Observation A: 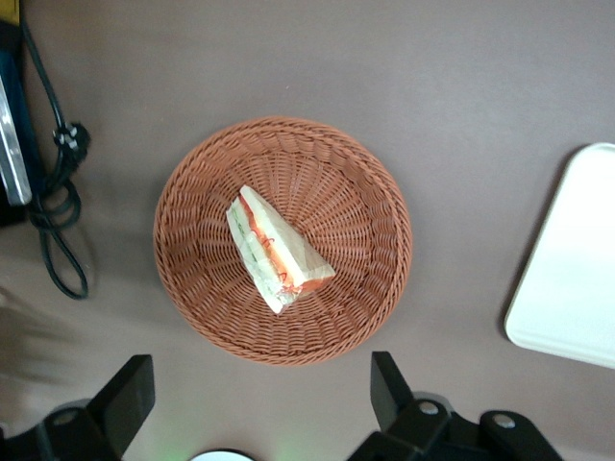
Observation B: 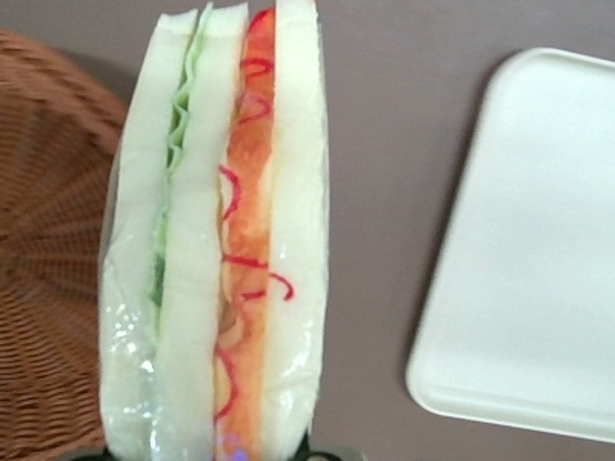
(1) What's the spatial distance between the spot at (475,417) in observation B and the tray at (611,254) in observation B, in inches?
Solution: 6.0
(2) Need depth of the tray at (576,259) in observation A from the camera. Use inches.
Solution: 18.0
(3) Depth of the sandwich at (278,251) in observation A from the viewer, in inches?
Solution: 14.7
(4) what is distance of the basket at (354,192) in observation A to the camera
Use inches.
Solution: 17.5
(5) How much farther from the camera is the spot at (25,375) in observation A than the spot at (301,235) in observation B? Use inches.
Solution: 16.4
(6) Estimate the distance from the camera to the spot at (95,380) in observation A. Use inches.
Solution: 21.5
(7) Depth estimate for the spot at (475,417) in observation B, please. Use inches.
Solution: 17.7
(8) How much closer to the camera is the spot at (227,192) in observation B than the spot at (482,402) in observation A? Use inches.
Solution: 15.2
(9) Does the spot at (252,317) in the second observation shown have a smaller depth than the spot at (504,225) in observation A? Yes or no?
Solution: Yes
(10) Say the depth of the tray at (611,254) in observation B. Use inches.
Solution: 16.6
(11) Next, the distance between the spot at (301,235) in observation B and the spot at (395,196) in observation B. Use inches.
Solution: 10.9
